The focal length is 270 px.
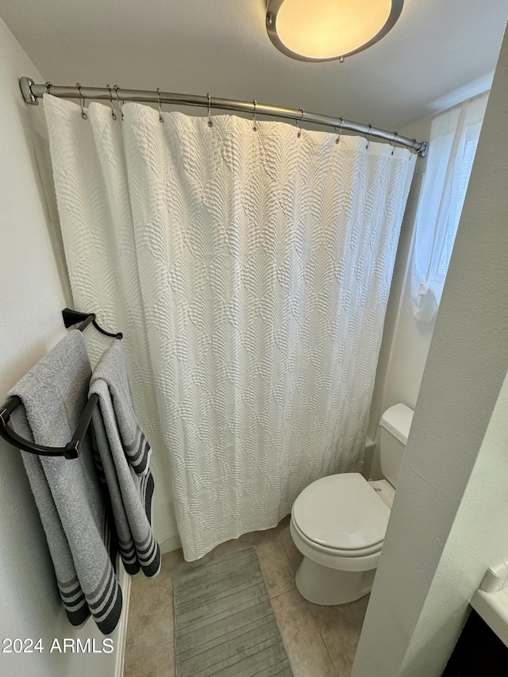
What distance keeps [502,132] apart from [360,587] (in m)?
1.73

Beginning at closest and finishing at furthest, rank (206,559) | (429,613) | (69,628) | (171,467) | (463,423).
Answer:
(463,423), (429,613), (69,628), (171,467), (206,559)

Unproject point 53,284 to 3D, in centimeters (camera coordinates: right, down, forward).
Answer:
(-62, -17, 84)

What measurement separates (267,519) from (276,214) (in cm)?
153

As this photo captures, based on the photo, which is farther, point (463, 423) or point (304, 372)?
point (304, 372)

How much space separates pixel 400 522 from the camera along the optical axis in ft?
1.97

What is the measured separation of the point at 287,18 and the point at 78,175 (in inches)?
27.9

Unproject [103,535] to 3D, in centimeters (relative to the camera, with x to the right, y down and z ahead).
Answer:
(-37, 49, 68)

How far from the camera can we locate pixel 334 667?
107 cm

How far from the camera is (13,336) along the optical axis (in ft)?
1.91

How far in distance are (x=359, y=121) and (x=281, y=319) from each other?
1.02m

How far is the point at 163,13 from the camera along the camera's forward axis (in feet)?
2.18

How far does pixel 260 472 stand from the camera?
136cm

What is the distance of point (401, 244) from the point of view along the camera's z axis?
1415 millimetres

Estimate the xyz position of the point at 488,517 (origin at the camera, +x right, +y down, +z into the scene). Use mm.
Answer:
(445, 340, 516)

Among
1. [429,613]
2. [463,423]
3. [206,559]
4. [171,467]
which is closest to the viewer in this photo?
[463,423]

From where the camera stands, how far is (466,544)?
0.53 meters

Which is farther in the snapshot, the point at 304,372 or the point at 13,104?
the point at 304,372

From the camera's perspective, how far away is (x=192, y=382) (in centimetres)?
108

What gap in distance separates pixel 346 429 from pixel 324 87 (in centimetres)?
157

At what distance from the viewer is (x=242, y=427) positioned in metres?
1.24

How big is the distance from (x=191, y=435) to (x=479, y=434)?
0.97 metres
